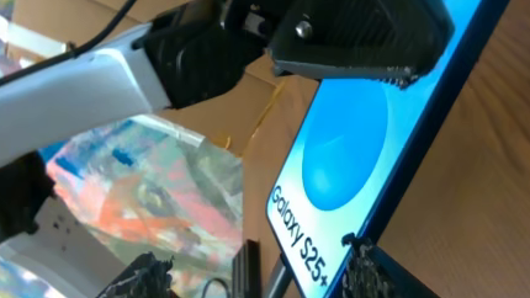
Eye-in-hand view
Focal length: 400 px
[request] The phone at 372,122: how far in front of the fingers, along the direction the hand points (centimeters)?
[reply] About 5.5 centimeters
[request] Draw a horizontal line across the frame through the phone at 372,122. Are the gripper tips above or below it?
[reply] Below
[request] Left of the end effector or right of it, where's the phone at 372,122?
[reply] Right
